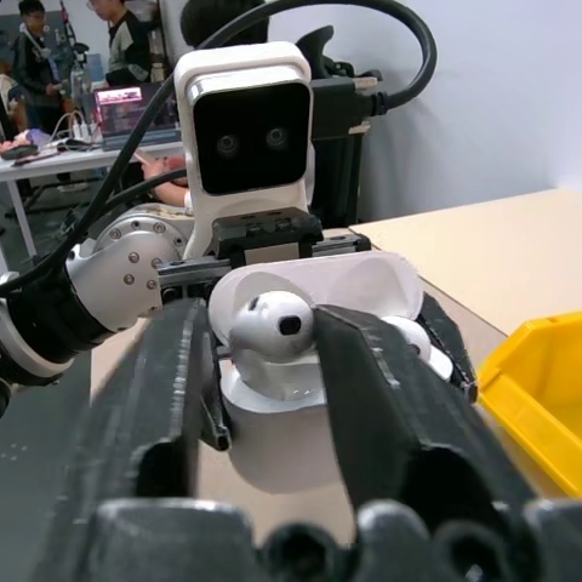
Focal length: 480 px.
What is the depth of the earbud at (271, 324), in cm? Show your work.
Physical size ≈ 1.5 cm
Endpoints: (271, 291), (271, 360)
Size in the image = 360 − 291 = 69 px
Distance from the camera = focal length × physical size / size in the image = 480 × 1.5 / 69 = 10.4 cm
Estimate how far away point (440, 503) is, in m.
0.062
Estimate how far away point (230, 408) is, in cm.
11.5
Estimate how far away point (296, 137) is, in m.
0.165
